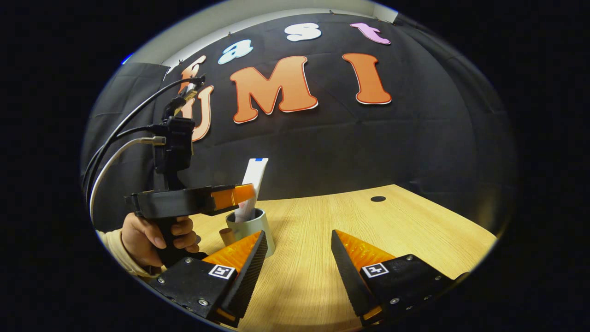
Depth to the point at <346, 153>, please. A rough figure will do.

around 51 cm

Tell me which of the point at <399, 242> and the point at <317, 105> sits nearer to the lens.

the point at <399, 242>

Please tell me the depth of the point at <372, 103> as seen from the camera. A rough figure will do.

around 44 cm

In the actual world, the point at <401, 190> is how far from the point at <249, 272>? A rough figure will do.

around 53 cm

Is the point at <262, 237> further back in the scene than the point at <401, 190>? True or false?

false

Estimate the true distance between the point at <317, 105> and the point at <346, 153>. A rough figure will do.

around 23 cm

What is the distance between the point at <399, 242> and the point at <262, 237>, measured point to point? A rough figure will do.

around 24 cm

